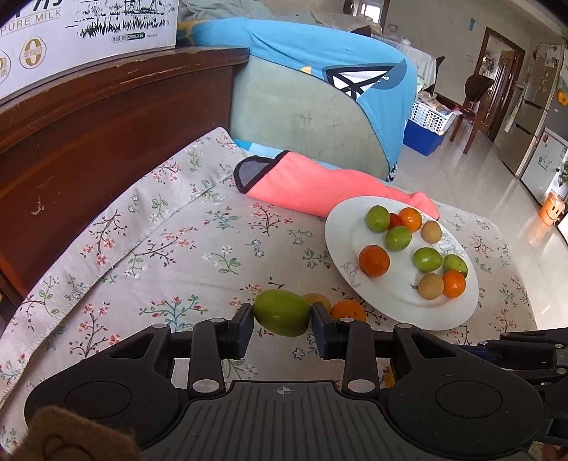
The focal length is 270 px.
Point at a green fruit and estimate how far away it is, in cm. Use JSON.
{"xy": [280, 311], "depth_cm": 13.7}
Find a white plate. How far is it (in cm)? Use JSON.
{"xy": [391, 293], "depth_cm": 24.1}
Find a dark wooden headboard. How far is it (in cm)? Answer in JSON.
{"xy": [83, 135], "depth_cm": 17.7}
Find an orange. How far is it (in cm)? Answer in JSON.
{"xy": [373, 258], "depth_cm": 24.3}
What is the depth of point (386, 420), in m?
0.048
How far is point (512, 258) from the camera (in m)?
0.342
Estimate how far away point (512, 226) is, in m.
1.198
